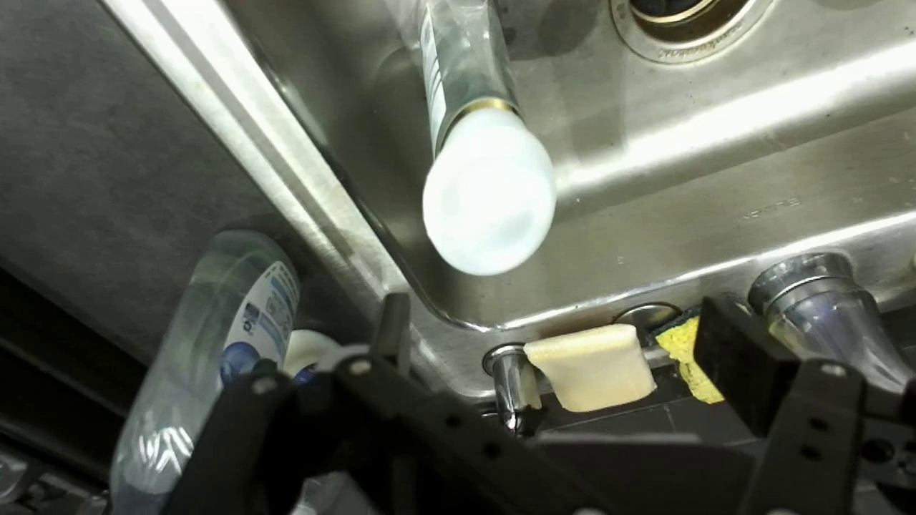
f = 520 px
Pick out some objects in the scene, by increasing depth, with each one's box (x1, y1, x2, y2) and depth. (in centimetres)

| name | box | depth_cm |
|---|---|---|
| clear plastic bottle | [389, 0, 557, 275] | 19.7 |
| clear plastic bottle | [110, 230, 299, 514] | 26.3 |
| chrome faucet | [748, 252, 916, 393] | 32.0 |
| chrome faucet | [482, 343, 545, 438] | 36.1 |
| beige sponge | [524, 324, 656, 412] | 36.6 |
| stainless steel sink | [103, 0, 916, 399] | 40.4 |

